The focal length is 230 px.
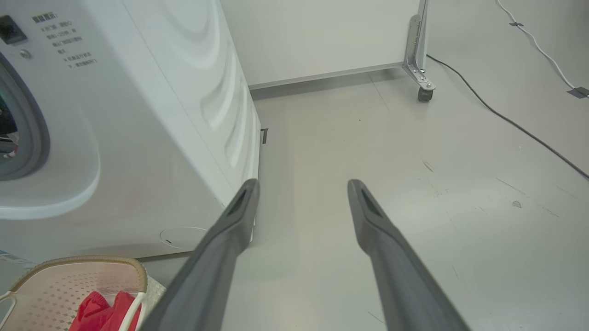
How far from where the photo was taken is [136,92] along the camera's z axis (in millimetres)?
228

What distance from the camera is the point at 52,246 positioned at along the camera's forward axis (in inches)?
17.46

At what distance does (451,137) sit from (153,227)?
2.619ft

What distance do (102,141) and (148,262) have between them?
38.2cm

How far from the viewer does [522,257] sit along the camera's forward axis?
1.371ft

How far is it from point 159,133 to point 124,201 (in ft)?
0.546

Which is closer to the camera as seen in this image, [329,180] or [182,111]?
[182,111]

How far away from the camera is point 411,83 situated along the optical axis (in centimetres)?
87.4

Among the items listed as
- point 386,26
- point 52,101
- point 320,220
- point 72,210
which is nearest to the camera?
point 52,101

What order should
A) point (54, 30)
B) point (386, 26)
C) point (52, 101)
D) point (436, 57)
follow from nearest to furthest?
point (54, 30), point (52, 101), point (386, 26), point (436, 57)

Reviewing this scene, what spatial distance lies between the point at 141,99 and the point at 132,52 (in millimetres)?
44

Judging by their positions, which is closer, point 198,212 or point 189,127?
point 189,127

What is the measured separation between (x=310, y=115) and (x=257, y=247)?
1.742 feet

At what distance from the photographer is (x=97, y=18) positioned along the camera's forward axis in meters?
0.183

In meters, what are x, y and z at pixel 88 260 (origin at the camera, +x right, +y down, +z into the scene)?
(-0.368, 0.147, 0.402)

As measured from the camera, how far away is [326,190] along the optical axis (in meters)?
0.608

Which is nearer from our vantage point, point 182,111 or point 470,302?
point 182,111

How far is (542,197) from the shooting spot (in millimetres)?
486

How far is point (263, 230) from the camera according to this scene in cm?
56.0

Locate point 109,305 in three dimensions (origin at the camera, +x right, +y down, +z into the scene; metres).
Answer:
(-0.386, 0.268, 0.469)

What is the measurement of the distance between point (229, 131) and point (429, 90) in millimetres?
667

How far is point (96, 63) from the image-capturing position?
204mm

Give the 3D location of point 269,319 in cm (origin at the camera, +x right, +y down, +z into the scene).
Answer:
(-4.2, 26.7, 43.0)
